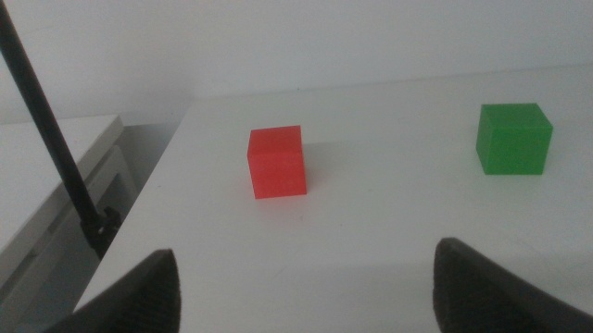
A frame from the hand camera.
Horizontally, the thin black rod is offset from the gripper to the left.
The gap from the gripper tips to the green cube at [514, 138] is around 33 cm.
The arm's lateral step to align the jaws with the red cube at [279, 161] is 2 cm left.
